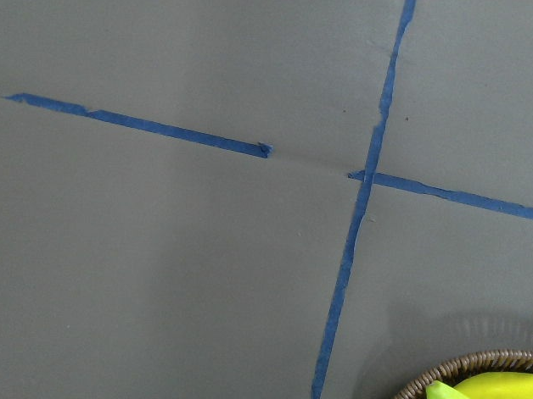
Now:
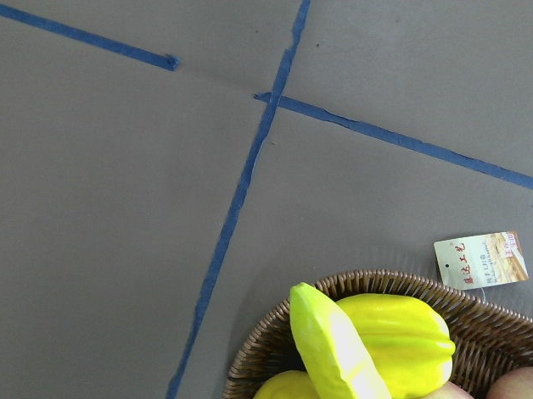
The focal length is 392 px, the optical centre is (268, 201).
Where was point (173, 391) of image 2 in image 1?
out of view
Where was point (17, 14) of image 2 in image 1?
[115, 118]
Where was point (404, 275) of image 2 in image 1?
[528, 355]
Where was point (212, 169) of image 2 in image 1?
[314, 250]
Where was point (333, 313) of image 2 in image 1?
out of view
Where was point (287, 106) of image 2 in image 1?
[382, 182]
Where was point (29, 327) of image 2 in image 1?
out of view
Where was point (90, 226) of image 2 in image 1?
[203, 314]
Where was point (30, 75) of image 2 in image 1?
[134, 175]
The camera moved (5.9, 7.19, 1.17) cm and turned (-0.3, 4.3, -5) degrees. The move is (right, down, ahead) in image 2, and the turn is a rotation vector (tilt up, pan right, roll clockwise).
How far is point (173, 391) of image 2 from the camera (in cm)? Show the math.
In image 1: out of view, so can't triangulate
Depth ~ 32.8 cm
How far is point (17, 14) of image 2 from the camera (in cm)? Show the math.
In image 1: (115, 118)
Lens distortion: small
With the camera's turn undone = (115, 118) rotated by (0.3, -4.3, 5) degrees = (88, 98)
Shift in y = 98 - 14 = 84 px
Pixels from centre = 98 - 201 = -103 px
Depth = (focal length * move down - pixels from centre * move ahead) / shift = (392 * 7.19 - (-103) * 1.17) / 84 = (2818.48 - (-120.51)) / 84 = 2938.99 / 84 = 35.0 cm
